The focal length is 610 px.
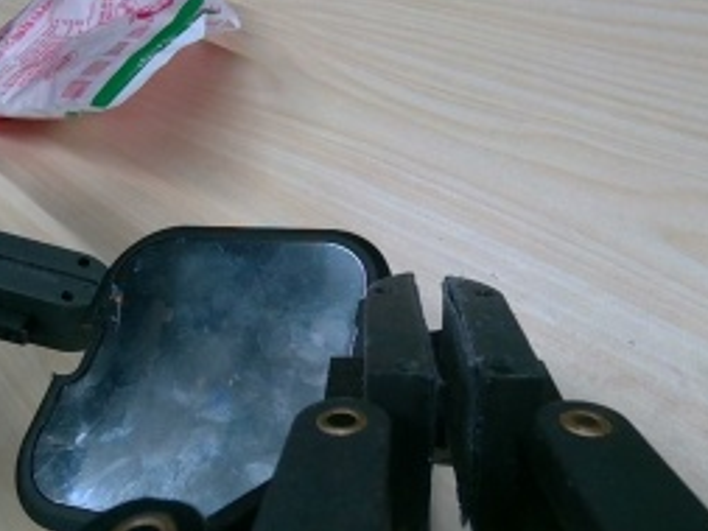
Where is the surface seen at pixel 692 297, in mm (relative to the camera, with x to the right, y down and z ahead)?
(114, 11, 199)

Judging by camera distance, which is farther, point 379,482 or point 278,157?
point 278,157

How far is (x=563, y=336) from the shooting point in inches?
8.00

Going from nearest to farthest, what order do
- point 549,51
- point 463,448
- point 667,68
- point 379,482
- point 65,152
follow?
point 379,482 → point 463,448 → point 667,68 → point 549,51 → point 65,152

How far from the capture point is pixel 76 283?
0.16 meters

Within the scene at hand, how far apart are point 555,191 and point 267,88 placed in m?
0.16

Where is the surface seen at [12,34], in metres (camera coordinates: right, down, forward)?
(-0.196, -0.133, 0.360)

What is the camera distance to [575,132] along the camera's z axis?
252 mm

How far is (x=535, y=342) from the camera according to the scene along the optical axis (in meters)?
0.20

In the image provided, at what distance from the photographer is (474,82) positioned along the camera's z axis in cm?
28.5

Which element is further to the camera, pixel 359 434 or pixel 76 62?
pixel 76 62

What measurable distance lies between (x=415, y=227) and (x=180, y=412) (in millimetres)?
155

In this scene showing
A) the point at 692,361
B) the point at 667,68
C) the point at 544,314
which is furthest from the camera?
the point at 667,68

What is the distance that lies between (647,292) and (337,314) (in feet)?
0.45

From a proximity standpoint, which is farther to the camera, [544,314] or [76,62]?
[76,62]

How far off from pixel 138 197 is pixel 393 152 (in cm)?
12.7

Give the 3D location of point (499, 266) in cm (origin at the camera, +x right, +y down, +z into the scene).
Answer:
(5.4, 0.1, 22.5)

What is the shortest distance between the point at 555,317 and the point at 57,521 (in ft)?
0.53

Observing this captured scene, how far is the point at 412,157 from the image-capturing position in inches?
10.55

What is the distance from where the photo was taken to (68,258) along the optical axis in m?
0.16

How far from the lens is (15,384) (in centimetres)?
25.6

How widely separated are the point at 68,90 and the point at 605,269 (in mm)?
239

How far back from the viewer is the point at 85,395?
0.387ft
